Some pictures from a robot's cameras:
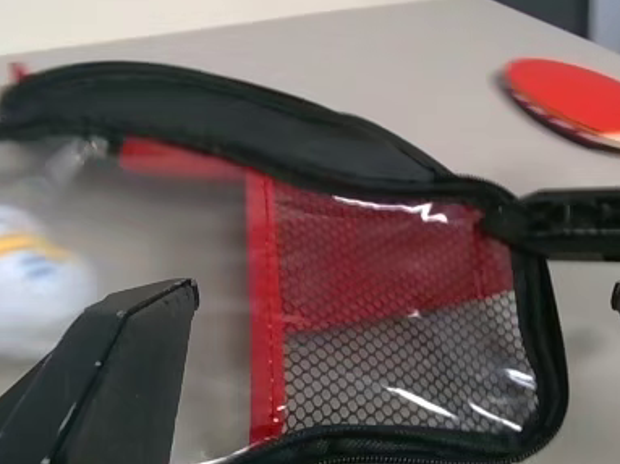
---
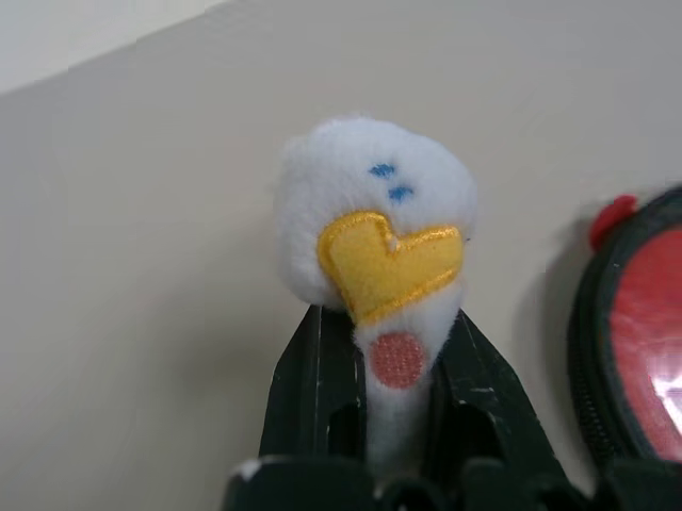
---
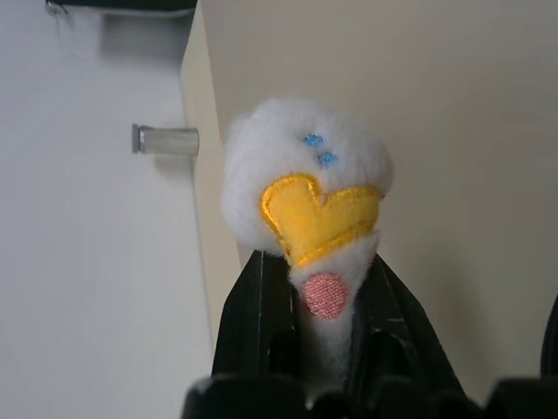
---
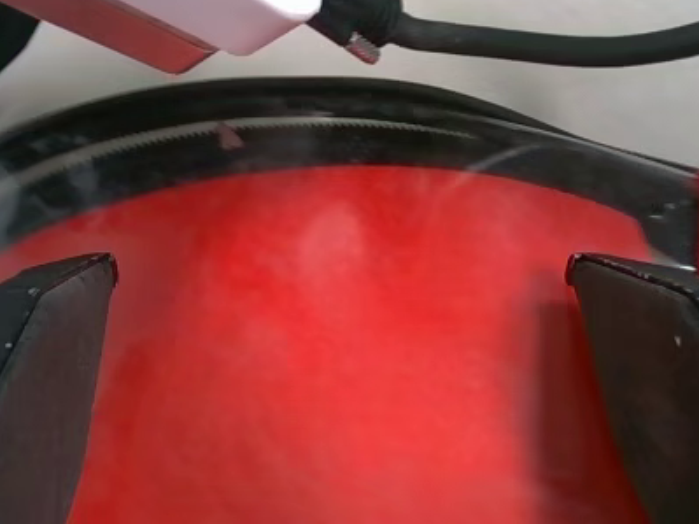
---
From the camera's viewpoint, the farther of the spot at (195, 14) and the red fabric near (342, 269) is the red fabric near (342, 269).
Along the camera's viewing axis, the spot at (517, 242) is 4.7 inches out.
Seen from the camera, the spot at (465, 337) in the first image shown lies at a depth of 10.2 inches.
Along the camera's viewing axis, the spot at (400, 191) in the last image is 5.1 inches out.
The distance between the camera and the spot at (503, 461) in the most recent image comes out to 3.9 inches.
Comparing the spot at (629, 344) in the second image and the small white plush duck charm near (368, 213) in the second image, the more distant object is the spot at (629, 344) in the second image.
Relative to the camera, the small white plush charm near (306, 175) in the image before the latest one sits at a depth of 2.7 inches.
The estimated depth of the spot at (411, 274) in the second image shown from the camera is 2.7 inches.
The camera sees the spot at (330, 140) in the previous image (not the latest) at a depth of 2.8 inches.
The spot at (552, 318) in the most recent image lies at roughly 4.4 inches from the camera.
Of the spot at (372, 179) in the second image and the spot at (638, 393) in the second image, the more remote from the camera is the spot at (638, 393) in the second image.
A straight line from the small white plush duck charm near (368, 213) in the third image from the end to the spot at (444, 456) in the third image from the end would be 1.6 inches long.
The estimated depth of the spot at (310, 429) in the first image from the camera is 8.3 inches.
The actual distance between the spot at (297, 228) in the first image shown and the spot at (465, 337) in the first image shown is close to 3.3 inches.
